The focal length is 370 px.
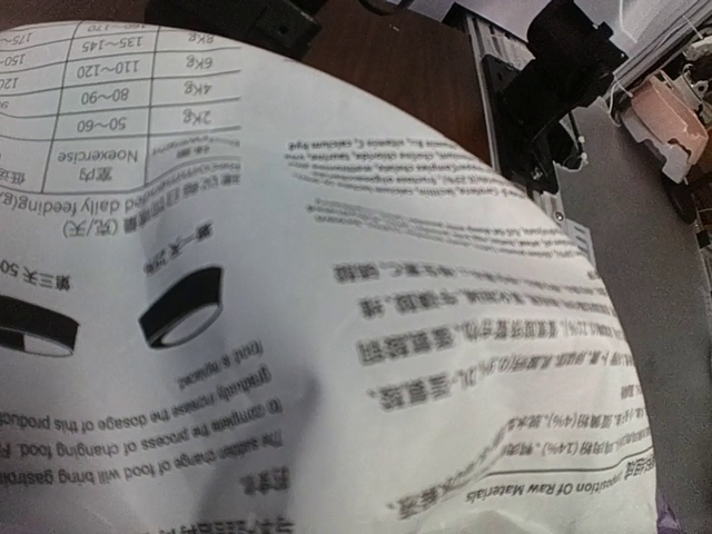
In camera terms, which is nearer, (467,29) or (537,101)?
(537,101)

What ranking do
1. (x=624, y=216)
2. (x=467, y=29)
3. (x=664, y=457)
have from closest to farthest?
(x=664, y=457) < (x=624, y=216) < (x=467, y=29)

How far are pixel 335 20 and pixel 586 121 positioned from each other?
371mm

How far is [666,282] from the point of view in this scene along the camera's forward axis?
0.388 m

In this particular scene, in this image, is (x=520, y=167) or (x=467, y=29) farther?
(x=467, y=29)

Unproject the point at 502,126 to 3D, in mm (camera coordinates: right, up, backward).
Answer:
(139, 155, -344)

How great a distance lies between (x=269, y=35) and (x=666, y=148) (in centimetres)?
62.5

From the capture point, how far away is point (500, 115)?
13.73 inches

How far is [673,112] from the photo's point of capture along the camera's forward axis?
0.410 metres

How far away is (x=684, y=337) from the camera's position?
1.213ft

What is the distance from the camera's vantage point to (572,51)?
0.250 meters

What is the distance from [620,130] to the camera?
0.487 meters

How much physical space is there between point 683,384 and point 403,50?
519 mm

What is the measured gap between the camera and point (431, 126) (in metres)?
0.317

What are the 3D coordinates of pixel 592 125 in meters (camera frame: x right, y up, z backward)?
(0.331, 0.224, -0.447)

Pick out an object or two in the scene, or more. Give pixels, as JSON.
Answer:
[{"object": "label", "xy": [335, 313]}]

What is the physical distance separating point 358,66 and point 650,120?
19.03 inches

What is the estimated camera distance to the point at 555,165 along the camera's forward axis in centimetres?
36.6
